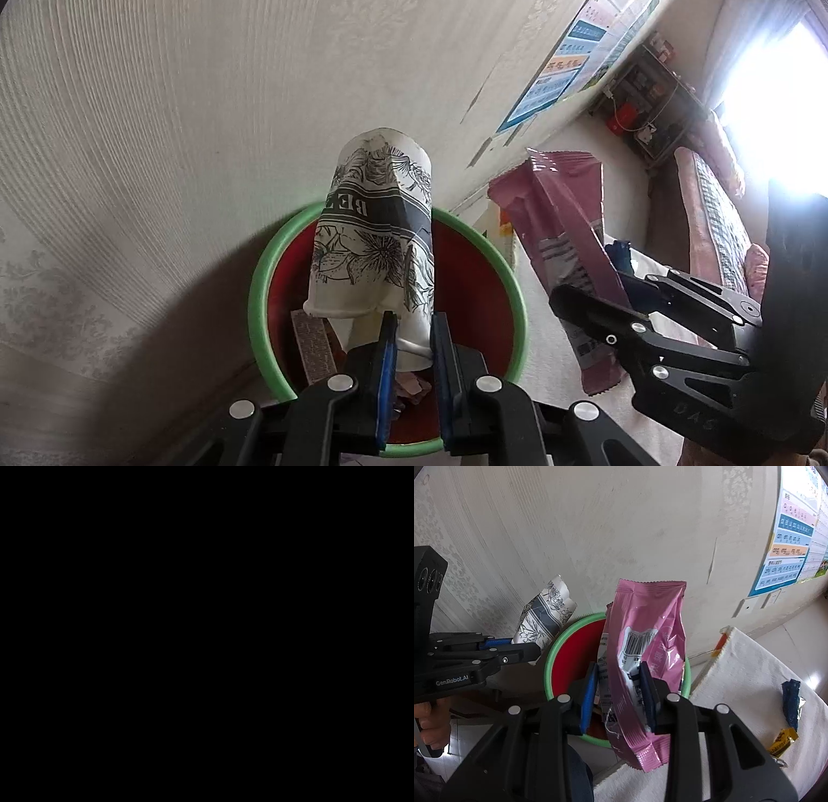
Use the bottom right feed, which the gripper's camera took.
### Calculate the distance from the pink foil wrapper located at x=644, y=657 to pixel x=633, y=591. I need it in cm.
5.4 cm

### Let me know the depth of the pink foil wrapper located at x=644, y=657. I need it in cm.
11.3 cm

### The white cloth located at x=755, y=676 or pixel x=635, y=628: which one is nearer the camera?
pixel x=635, y=628

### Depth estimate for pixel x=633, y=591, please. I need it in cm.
13.1 cm

